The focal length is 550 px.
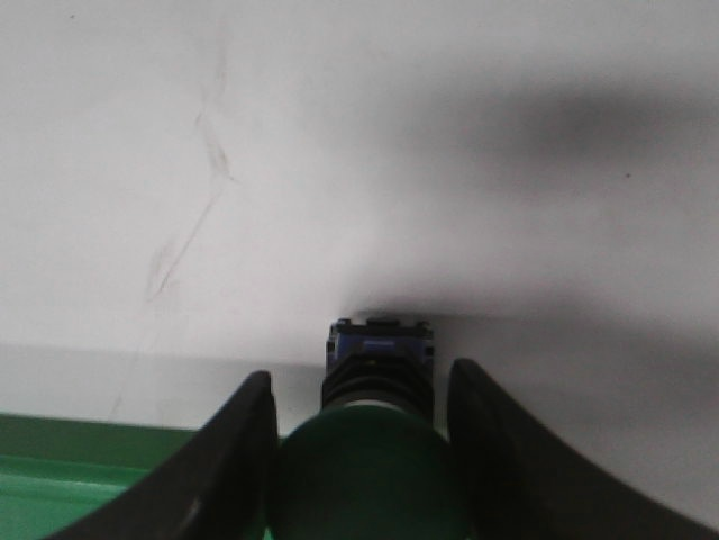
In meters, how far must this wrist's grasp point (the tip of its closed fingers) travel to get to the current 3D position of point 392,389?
0.006

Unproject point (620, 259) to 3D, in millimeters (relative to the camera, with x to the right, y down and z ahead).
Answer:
(80, 1, 168)

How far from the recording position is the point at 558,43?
16.2cm

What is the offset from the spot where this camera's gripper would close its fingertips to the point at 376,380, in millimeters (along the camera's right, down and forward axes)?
(2, -5, 4)

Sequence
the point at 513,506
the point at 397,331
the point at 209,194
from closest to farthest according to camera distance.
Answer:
1. the point at 513,506
2. the point at 397,331
3. the point at 209,194

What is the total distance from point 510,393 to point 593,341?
0.030 m

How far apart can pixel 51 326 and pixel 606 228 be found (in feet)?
0.589

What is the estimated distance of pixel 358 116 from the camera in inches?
6.66

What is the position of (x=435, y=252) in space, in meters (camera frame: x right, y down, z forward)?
(0.025, -0.001, 0.172)

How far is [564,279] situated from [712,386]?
0.056m

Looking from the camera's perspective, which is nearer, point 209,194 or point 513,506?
point 513,506

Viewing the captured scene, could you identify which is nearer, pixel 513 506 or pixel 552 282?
pixel 513 506

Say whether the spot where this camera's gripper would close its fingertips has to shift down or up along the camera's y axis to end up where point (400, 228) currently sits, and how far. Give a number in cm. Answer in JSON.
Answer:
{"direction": "up", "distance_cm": 4.1}

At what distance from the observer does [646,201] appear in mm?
166

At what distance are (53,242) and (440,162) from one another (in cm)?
12.8

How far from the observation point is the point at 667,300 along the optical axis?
16.9 centimetres

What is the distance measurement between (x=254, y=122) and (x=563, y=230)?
0.100 meters

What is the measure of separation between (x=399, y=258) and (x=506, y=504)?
0.102m

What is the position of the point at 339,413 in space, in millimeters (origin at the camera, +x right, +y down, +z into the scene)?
(-3, 28, 101)

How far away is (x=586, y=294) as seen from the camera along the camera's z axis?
17.0 centimetres

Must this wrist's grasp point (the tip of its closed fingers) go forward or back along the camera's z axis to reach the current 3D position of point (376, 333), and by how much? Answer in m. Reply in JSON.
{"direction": "forward", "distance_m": 0.036}

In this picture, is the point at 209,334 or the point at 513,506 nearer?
the point at 513,506

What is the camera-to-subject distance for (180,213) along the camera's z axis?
178mm

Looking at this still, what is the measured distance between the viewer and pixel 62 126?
0.582ft

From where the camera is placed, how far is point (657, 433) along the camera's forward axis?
17.4 centimetres

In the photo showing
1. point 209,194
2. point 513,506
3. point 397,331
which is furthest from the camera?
point 209,194

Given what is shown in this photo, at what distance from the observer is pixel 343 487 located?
94 mm
